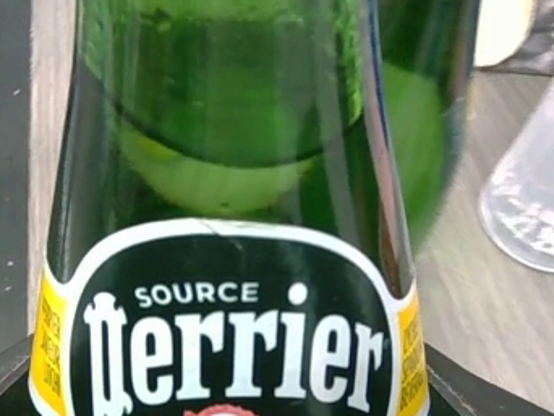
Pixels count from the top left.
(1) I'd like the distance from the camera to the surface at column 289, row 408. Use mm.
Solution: about 71 millimeters
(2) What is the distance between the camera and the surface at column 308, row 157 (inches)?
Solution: about 3.0 inches
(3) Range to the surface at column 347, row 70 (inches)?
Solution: about 3.0 inches
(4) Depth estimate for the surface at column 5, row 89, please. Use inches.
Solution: about 13.7 inches
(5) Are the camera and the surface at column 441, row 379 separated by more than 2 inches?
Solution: yes
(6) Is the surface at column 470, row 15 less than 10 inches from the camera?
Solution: yes
